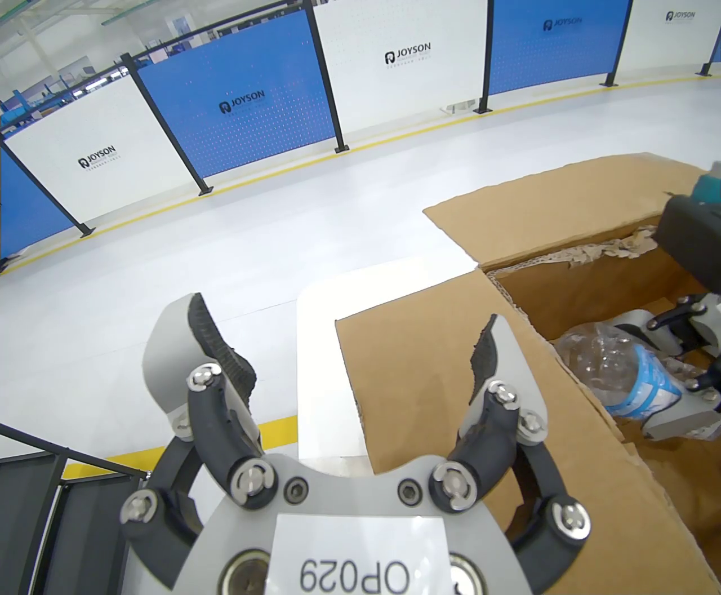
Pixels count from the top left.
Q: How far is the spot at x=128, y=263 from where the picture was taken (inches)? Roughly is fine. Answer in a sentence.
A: The distance between the lens and the spot at x=128, y=263 is 77 in.
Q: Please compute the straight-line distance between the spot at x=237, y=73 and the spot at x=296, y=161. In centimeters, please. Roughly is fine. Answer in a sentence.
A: As the crow flies, the spot at x=237, y=73 to the spot at x=296, y=161 is 79 cm.
